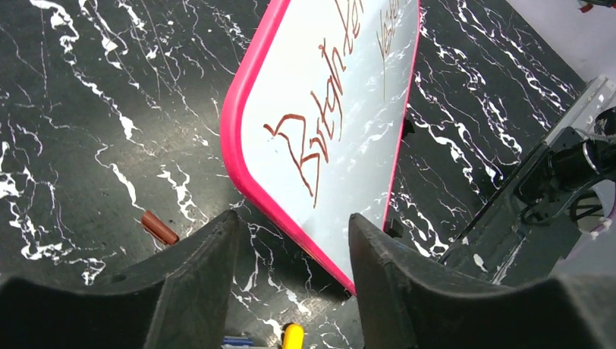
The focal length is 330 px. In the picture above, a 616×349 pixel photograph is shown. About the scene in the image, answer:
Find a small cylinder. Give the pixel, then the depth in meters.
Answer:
(159, 227), 0.315 meters

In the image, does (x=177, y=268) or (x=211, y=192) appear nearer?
(x=177, y=268)

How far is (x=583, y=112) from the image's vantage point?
60.7 centimetres

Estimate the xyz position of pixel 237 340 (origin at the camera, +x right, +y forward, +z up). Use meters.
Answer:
(-0.062, 0.284, -0.146)

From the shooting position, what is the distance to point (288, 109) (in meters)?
0.14

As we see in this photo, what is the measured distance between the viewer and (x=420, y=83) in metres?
0.51

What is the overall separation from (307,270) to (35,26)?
409 mm

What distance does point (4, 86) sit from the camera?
0.32m

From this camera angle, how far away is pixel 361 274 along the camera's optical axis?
0.381 feet

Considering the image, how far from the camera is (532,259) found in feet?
1.48

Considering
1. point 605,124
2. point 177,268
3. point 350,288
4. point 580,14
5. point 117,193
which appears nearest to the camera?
point 177,268

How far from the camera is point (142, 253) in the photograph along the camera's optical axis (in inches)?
12.25

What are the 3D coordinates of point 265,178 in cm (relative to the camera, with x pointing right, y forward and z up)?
(-1.7, 12.8, -0.2)

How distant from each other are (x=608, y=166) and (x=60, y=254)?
0.63m

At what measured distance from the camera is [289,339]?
31.3cm

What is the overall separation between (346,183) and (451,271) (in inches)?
5.84

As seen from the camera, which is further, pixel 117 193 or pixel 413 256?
pixel 117 193

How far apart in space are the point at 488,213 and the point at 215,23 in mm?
452
